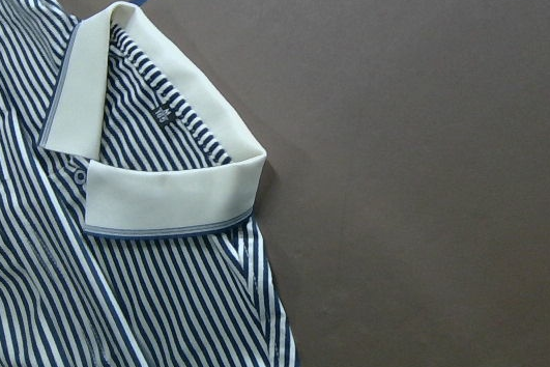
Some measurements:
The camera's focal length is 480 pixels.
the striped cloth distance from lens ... 0.302 meters
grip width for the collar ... 0.103 meters
